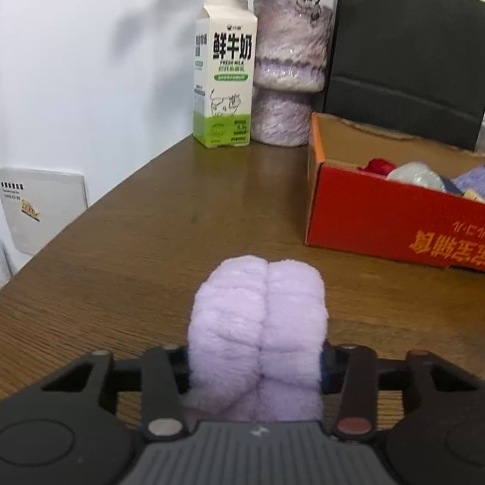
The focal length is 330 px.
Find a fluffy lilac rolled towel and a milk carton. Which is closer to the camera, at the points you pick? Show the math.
Fluffy lilac rolled towel: pixel (259, 333), depth ≈ 11.2 cm
Milk carton: pixel (224, 72), depth ≈ 40.9 cm
Comparison: 11.2 < 40.9
Answer: fluffy lilac rolled towel
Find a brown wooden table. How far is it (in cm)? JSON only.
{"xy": [159, 224], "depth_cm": 27.8}
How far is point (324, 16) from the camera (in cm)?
38.7
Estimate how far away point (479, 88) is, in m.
0.370
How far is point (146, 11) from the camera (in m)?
0.497
